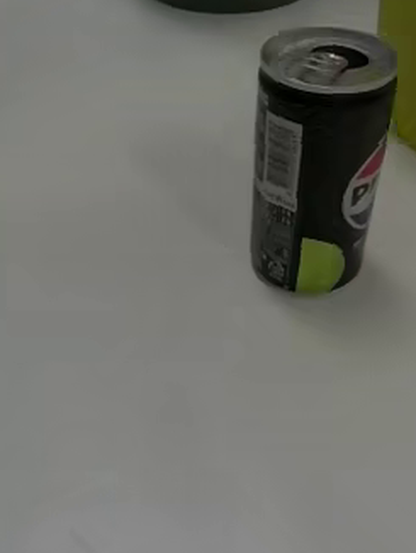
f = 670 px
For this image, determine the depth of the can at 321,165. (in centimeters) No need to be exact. approximately 25 cm
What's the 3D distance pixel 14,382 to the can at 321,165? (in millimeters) approximately 141 mm
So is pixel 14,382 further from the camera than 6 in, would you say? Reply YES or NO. YES
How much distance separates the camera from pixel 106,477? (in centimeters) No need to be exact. approximately 22 cm
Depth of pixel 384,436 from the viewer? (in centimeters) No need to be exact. approximately 24 cm
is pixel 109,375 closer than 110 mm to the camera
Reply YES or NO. NO
